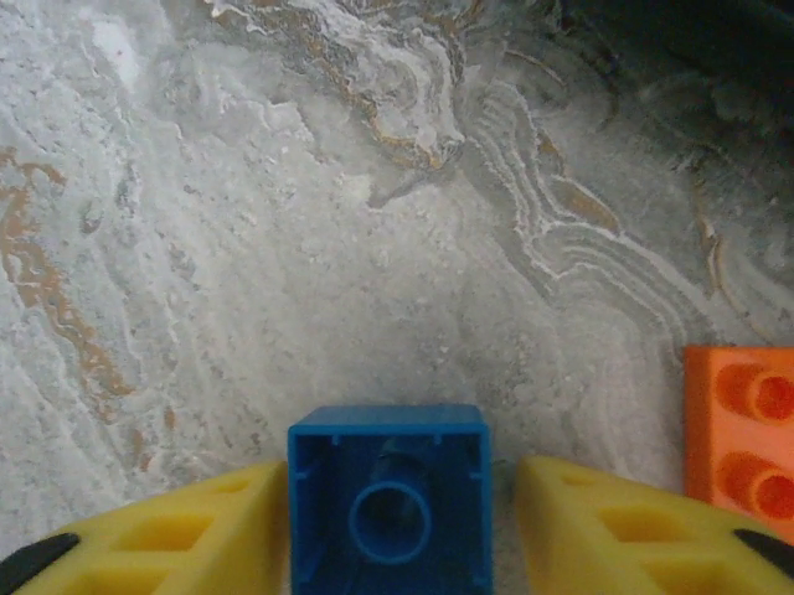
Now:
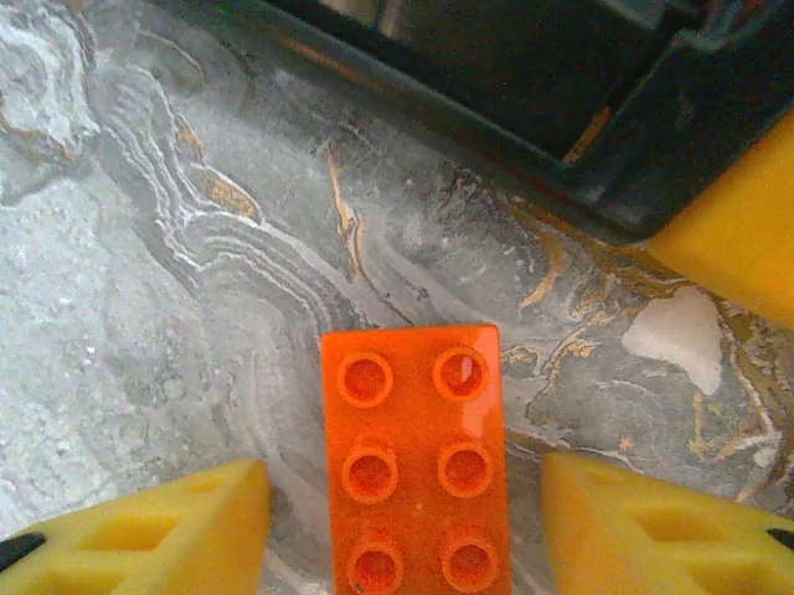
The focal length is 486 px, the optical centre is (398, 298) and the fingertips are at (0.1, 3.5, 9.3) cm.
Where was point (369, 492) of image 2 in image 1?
[776, 514]
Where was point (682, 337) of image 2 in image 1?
out of view
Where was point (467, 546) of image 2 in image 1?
out of view
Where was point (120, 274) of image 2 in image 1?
[477, 278]
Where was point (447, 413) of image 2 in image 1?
out of view
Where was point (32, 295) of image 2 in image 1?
[391, 293]
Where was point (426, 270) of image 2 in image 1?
[788, 291]
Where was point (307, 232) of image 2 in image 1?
[665, 247]
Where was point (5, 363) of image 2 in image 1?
[362, 357]
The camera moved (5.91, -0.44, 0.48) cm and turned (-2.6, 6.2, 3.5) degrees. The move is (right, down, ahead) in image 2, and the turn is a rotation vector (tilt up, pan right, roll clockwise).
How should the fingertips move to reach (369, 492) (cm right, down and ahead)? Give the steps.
Match in image 1: (776, 514)
Lens distortion: small
Corrected for the turn = (776, 514) rotated by (2.6, -6.2, -3.5) degrees = (703, 454)
Disparity in x = 703 - 369 = 334 px
Pixels from centre = 703 - 398 = 305 px
Depth = (focal length * move right - pixels from centre * move ahead) / disparity = (486 * 5.91 - 305 * 0.48) / 334 = (2872.26 - 146.4) / 334 = 2725.86 / 334 = 8.2 cm
Right of the camera = (x - centre x) * depth / focal length = (369 - 398) * 8.2 / 486 = -0.5 cm
Down from the camera = (y - centre y) * depth / focal length = (492 - 298) * 8.2 / 486 = 3.3 cm
Offset = (right, down, depth) - fingertips = (-0.5, 3.3, 8.2) - (0.1, 3.5, 9.3) = (-0.6, -0.2, -1.1) cm
Between the fingers? yes
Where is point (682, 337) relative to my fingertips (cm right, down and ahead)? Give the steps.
Match in image 1: out of view, so can't triangulate
Depth by eye ≈ 9.6 cm
Right of the camera = (x - centre x) * depth / focal length = (682 - 398) * 9.6 / 486 = 5.6 cm
Down from the camera = (y - centre y) * depth / focal length = (337 - 298) * 9.6 / 486 = 0.8 cm
Offset = (right, down, depth) - fingertips = (5.6, 0.8, 9.6) - (0.1, 3.5, 9.3) = (5.5, -2.7, 0.3) cm
Between the fingers? no
